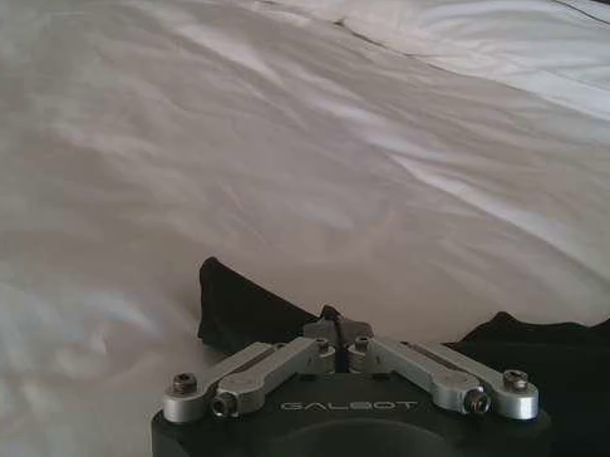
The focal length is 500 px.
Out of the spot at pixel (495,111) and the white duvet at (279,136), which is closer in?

white duvet at (279,136)

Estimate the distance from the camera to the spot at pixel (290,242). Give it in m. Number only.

0.353

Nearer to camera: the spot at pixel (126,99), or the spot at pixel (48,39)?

spot at pixel (126,99)

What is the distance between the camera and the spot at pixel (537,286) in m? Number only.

0.359

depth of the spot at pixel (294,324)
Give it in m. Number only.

0.259

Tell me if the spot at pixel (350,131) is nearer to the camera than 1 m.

yes

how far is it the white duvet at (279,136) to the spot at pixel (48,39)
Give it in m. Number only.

0.384

